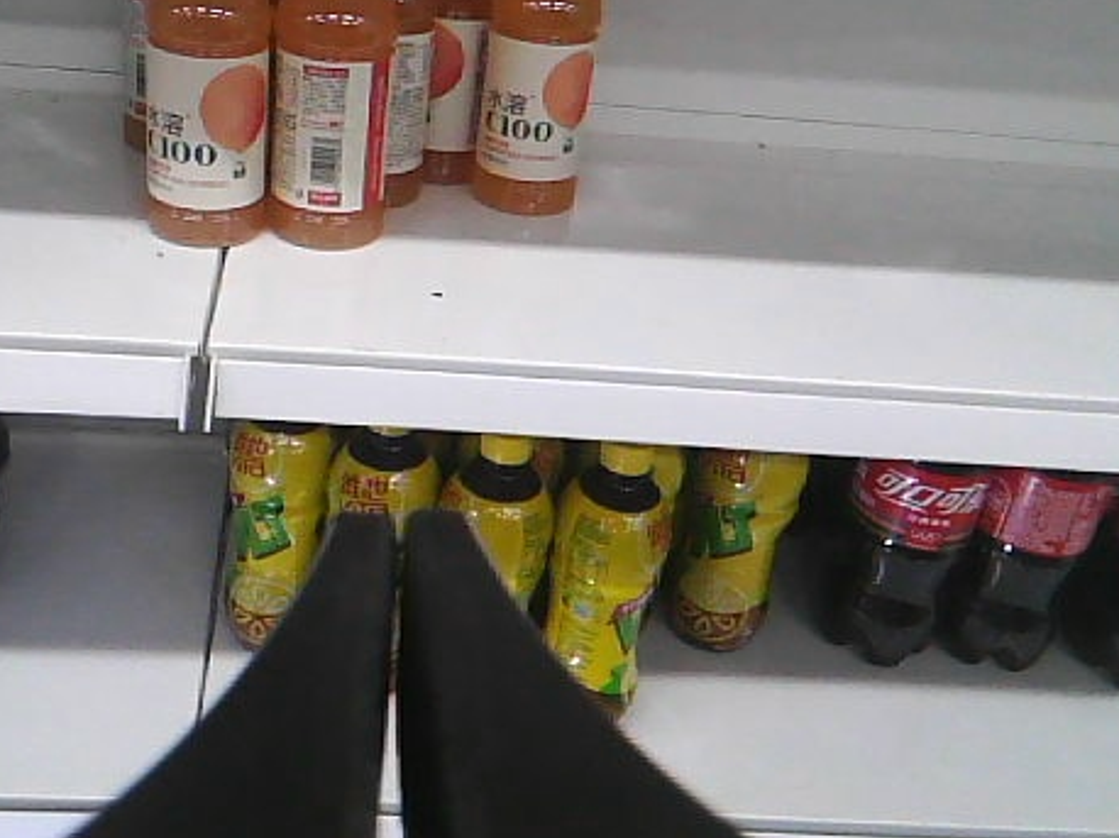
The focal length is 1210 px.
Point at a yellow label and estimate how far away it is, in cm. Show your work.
Location: (607, 558)
Edge pixels: (553, 582), (647, 602)
Apparent span = sqrt((647 - 553)^2 + (602 - 582)^2) = 96 px
True span: about 5.4 cm
Depth = focal length * true span / apparent span = 1210 * 5.4 / 96 = 68.1 cm
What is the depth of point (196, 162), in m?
0.62
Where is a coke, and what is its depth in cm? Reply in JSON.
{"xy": [910, 509], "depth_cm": 77.5}
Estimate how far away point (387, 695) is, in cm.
8.9
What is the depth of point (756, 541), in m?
0.79
